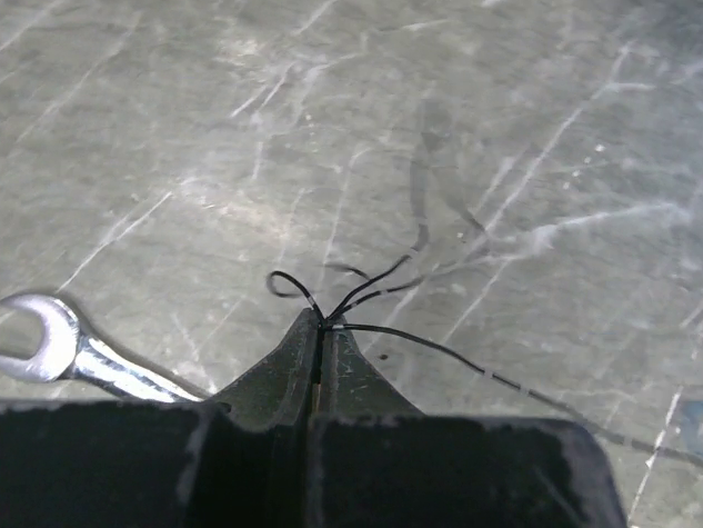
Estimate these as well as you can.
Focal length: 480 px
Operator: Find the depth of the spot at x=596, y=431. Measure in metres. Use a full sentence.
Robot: The photo places the spot at x=596, y=431 at a depth of 0.269m.
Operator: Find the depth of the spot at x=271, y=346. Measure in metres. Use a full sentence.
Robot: The photo places the spot at x=271, y=346 at a depth of 0.247m.
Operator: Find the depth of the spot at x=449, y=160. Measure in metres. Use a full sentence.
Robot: The photo places the spot at x=449, y=160 at a depth of 0.259m.
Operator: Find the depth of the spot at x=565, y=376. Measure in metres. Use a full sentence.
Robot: The photo places the spot at x=565, y=376 at a depth of 0.266m.
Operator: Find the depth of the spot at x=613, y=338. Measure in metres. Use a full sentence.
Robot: The photo places the spot at x=613, y=338 at a depth of 0.270m.
